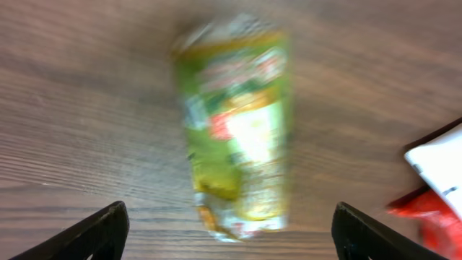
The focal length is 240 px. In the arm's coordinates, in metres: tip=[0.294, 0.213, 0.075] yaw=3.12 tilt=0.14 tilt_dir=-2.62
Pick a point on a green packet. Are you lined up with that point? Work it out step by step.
Green packet: pixel (232, 55)
Going straight down, the gripper lands at: (216, 137)
Gap right in the picture ≈ 0.012 m
Gap up in the picture ≈ 0.057 m
Picture right, in the arm's axes = (cos(yaw), sin(yaw)) = (cos(3.12), sin(3.12)) = (-1.000, 0.022)
Picture up, in the arm's axes = (-sin(yaw), cos(yaw)) = (-0.022, -1.000)
Move = gap right × picture right + gap up × picture up = 0.012 × (-1.000, 0.022) + 0.057 × (-0.022, -1.000) = (-0.013, -0.057) m
New position = tip + move = (0.294, 0.213) + (-0.013, -0.057) = (0.281, 0.156) m
Distance to move = √((-0.013)² + (-0.057)²) = 0.058 m
Lined up (within 0.02 m)? 0.058 ≥ 0.02, so no
